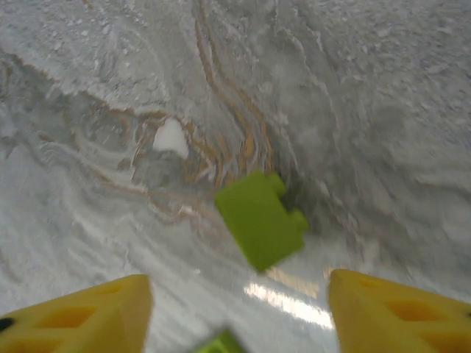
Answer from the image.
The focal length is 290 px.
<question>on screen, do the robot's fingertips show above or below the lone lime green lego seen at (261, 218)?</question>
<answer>In the frame, the robot's fingertips are below the lone lime green lego seen at (261, 218).</answer>
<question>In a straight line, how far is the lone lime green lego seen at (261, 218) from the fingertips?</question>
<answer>The Euclidean distance from the gripper fingertips to the lone lime green lego seen at (261, 218) is 1.0 in.</answer>
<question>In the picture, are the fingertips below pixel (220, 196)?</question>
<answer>Yes.</answer>
